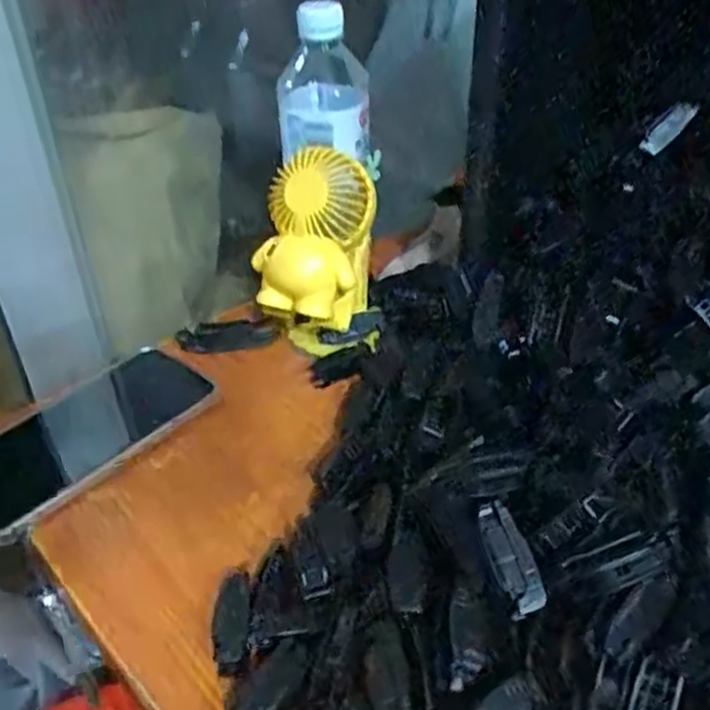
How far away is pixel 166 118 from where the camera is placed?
2.692ft

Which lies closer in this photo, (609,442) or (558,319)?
(609,442)

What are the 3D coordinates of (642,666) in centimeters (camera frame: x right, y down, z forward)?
(11.4, 12.3, 29.7)

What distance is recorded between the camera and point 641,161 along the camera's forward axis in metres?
0.533

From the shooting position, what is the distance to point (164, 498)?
1.415 feet

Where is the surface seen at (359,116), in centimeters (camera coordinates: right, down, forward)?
(0.3, -17.2, 54.2)

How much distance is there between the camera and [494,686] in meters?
0.300

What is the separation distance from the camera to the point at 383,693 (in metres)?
0.315

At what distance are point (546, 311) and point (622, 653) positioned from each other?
0.696ft

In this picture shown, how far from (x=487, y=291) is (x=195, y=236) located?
1.798 ft

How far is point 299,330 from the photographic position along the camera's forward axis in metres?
0.563

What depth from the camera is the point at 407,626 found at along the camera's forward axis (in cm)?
32.7

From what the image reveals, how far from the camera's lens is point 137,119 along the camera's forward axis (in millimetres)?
829

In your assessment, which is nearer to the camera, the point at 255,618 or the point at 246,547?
the point at 255,618

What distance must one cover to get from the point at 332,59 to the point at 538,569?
429mm

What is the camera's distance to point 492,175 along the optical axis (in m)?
0.515

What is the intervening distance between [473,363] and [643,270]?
0.417 feet

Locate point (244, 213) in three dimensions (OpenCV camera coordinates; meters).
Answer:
(-0.137, -0.175, 0.925)

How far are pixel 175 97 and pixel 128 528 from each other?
537 mm

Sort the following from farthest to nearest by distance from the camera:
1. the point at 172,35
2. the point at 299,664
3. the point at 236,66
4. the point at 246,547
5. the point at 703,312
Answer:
the point at 236,66 > the point at 172,35 > the point at 703,312 > the point at 246,547 > the point at 299,664

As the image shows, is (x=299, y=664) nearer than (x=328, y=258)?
Yes

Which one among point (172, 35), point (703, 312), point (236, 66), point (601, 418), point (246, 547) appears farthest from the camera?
point (236, 66)

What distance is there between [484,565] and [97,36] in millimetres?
533
